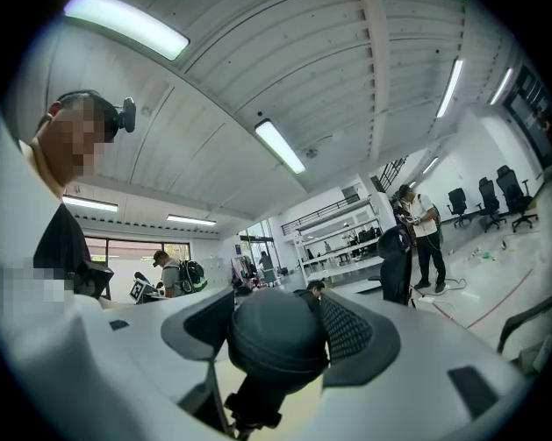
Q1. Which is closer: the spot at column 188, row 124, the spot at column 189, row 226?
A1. The spot at column 188, row 124.

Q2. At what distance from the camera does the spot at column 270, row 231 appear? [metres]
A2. 6.83 m.

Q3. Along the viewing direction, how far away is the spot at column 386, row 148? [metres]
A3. 2.42 m.

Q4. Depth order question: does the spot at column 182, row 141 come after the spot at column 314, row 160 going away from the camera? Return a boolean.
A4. False

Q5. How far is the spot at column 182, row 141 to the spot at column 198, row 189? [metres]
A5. 1.11 m.

